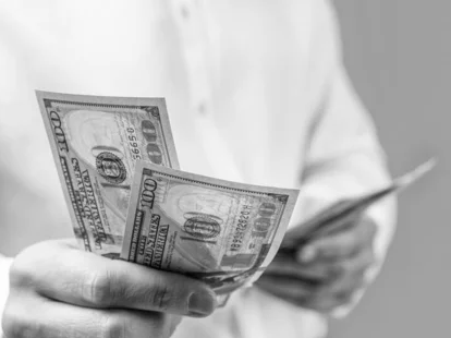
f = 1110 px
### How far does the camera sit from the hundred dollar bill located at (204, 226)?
45.6 cm

